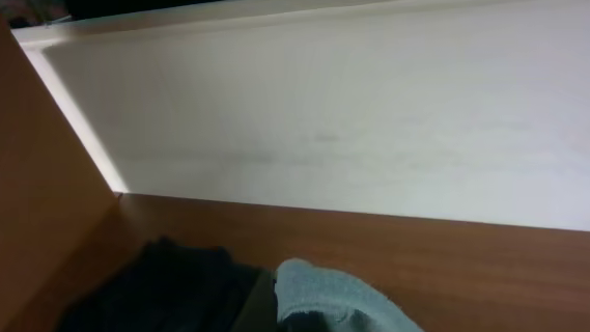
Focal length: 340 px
Give me the depth of the surface at (x=537, y=231). (Unit: centimetres) A rough figure will do. Spell it out.
=> Fifty-six centimetres
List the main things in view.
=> white panel, brown surface, dark object, pale grey-blue cloth-like item
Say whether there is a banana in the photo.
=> No, there is no banana in view.
Estimate how far from the lens the surface at (x=453, y=233) is. (Unit: centimetres) A rough figure will do. Spell it out.
=> Fifty-eight centimetres
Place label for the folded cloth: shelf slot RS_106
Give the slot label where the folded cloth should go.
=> RS_106
I need to know: is the surface at (x=350, y=204) over 31 centimetres from the camera? Yes or no?
=> Yes
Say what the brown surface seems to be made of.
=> It seems to be made of wood.
Does the white wall at pixel (x=367, y=116) lie beyond 120 centimetres of the camera? Yes or no?
=> No
